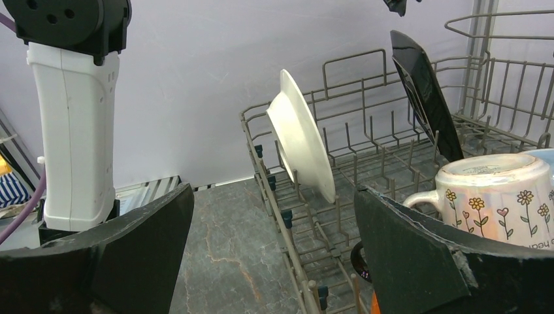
Is the white plate at [300, 140] on the gripper's right or left side? -> Right.
Along the gripper's forward direction, how far do the fingertips have left to the patterned mug at [496, 196]? -> 38 mm.
Quick check: fingertips to the white plate at [300, 140], along the approach axis, how far? -> 156 mm.
How far should the hand move laterally to line up with the patterned mug at [496, 196]? -> 182 mm right.
